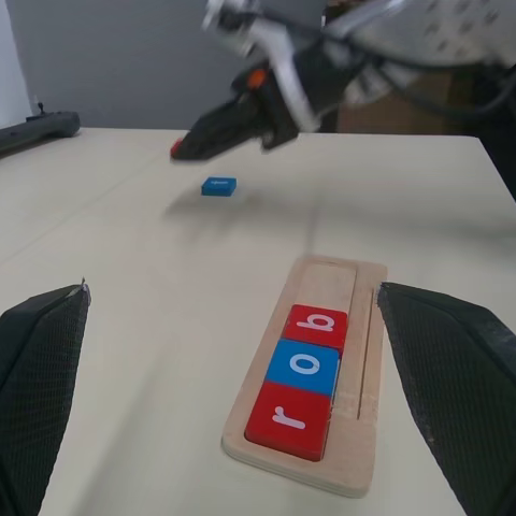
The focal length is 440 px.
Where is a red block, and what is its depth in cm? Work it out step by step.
Location: (289, 418)
Edges: (252, 411), (327, 430)
Span in the image = sqrt((327 - 252)^2 + (430 - 411)^2) = 77 px
Actual span ≈ 3.1 cm
Depth = focal length * actual span / span in the image = 440 * 3.1 / 77 = 17.7 cm
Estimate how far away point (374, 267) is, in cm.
29.6
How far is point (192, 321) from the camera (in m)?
0.26
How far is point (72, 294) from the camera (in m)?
0.10
